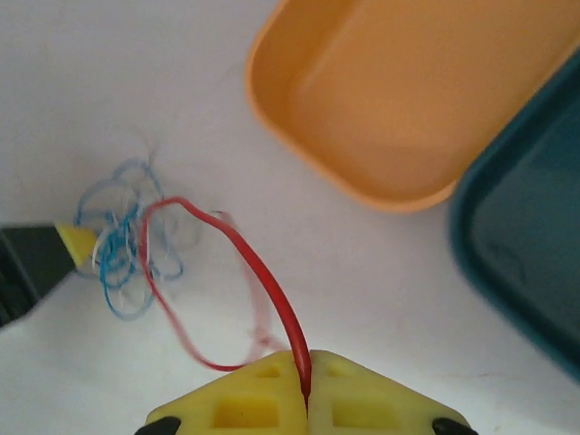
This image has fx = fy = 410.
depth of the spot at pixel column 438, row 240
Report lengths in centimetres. About 27.9 cm
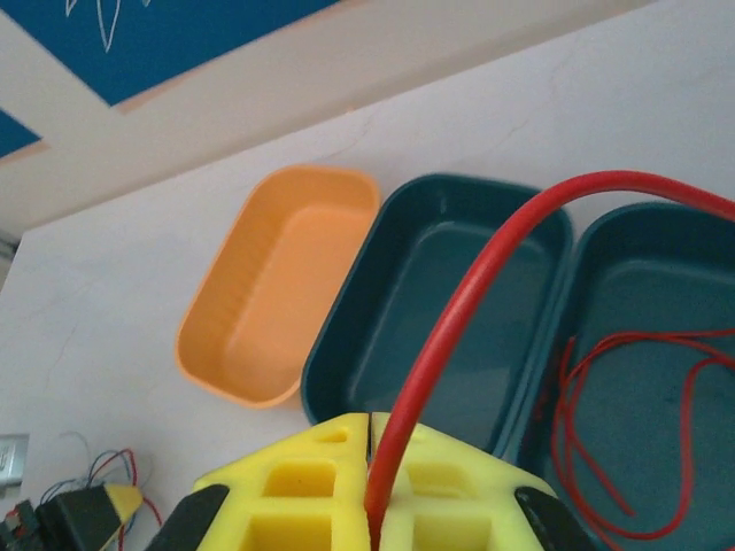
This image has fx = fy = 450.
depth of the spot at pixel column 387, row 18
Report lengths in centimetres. About 49.7 cm
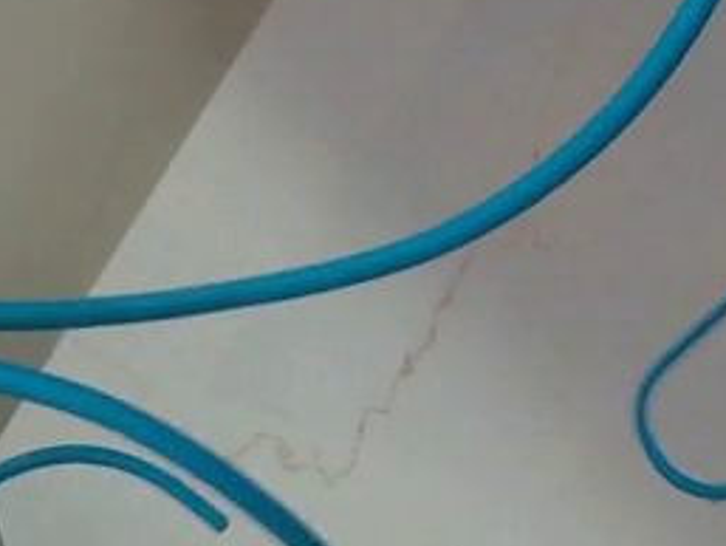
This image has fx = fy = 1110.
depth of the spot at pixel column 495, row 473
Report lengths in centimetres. About 29.5 cm
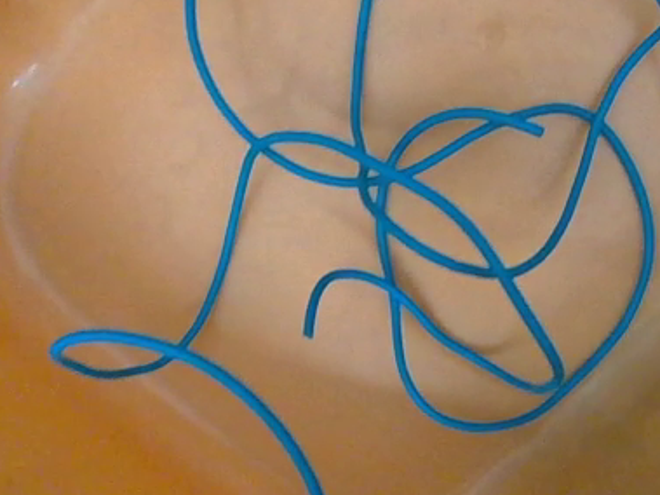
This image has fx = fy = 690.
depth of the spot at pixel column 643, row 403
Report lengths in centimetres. About 13.1 cm
